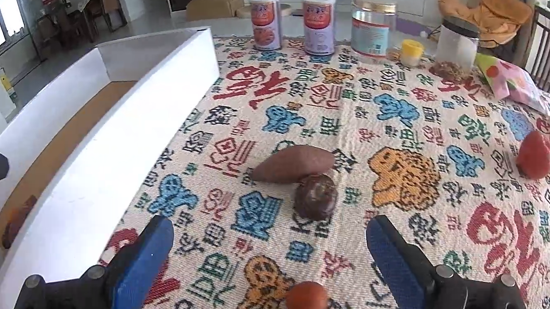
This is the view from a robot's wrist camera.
Which has less clearance from the photo's bottom edge, the small reddish-brown fruit at pixel [307, 300] or the dark passion fruit at pixel [315, 197]?
Answer:
The small reddish-brown fruit
A scanner reads this picture one horizontal line at a time, beginning with the top line. Which of the small reddish-brown fruit at pixel [307, 300] or the sweet potato does it reach first?
Answer:
The sweet potato
In a camera frame with z pointing forward, is the z-offset from the small reddish-brown fruit at pixel [307, 300] to the sweet potato positive or negative?
Answer:
Positive
With focus locked on the sweet potato, does the small reddish-brown fruit at pixel [307, 300] sit in front of the focus or behind the focus?
Answer:
In front of the focus
